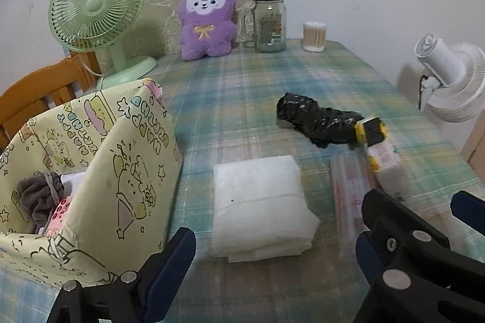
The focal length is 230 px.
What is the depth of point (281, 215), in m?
0.150
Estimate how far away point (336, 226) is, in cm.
17.4
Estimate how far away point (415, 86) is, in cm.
71.6
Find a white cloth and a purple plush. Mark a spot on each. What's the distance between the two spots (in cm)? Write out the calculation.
White cloth: pixel (262, 216), depth ≈ 15.1 cm
Purple plush: pixel (208, 30), depth ≈ 42.9 cm
Gap in the image plane ≈ 36.9 cm
Depth gap = 42.9 - 15.1 = 27.8 cm
Total distance = √(gap in the image plane² + depth gap²) = √(36.9² + 27.8²) = 46.2 cm
